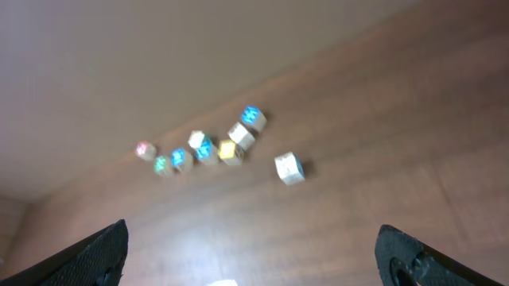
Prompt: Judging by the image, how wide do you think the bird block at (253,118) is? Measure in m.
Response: 0.047 metres

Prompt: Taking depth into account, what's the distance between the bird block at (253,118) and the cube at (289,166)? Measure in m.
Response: 0.131 metres

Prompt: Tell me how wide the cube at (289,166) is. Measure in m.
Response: 0.037 metres

